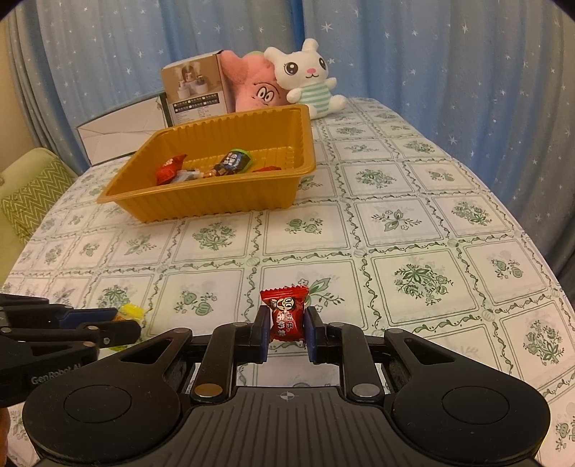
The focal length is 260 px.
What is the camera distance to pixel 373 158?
14.33 inches

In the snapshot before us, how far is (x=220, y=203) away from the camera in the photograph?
0.958ft

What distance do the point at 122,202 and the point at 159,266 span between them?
0.10 m

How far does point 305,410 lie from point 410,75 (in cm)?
84.2

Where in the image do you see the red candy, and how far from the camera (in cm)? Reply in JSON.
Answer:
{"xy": [284, 314], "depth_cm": 13.7}

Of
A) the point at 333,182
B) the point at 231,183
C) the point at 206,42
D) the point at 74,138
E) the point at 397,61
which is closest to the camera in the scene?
the point at 231,183

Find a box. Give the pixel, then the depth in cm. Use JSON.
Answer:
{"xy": [196, 89], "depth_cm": 47.9}

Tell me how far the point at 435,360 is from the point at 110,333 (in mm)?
179

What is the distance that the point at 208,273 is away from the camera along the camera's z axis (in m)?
0.25

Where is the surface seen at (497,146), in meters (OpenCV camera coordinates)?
(0.708, -0.345, 0.644)

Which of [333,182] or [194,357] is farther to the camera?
[333,182]

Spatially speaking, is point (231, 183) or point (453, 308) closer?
point (453, 308)

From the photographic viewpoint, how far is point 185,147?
0.41 meters

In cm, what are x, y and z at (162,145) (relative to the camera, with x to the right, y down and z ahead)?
(-21.3, -17.7, 40.0)

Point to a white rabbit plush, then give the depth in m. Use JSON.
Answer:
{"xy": [307, 77], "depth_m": 0.452}

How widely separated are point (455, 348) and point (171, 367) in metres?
0.19

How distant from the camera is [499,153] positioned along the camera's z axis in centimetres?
66.4

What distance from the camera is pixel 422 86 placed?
0.61 meters

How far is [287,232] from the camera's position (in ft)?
0.90

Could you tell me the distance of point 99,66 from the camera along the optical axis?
2.292ft

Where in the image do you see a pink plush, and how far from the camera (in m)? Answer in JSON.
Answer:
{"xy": [254, 87], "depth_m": 0.490}
